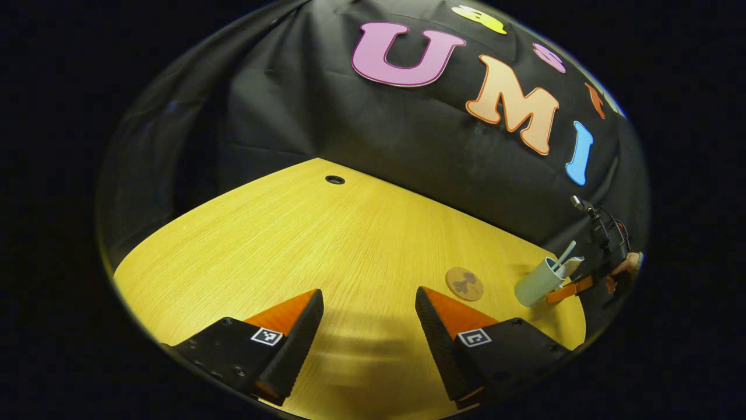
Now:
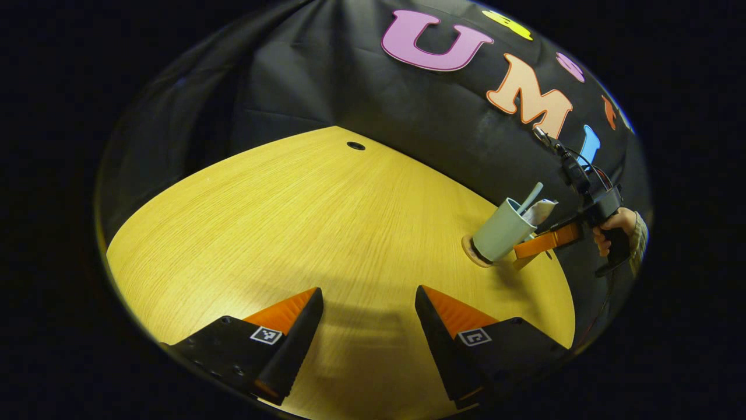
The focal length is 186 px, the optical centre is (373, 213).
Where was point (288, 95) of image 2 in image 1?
[268, 129]
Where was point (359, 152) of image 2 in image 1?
[339, 186]
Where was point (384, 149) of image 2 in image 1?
[367, 180]
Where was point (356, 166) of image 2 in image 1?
[339, 198]
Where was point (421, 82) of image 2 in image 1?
[397, 103]
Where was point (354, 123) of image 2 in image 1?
[335, 154]
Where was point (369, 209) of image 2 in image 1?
[346, 248]
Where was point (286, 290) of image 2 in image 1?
hidden
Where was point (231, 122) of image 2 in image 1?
[218, 157]
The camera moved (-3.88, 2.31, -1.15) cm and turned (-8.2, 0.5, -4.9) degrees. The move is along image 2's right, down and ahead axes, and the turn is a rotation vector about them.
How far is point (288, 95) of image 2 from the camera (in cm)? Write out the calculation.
In image 1: (268, 129)
Lens distortion: too large to triangulate
Depth ≈ 41.1 cm
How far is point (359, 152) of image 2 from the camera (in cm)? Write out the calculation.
In image 1: (339, 186)
Lens distortion: too large to triangulate
Depth ≈ 44.3 cm
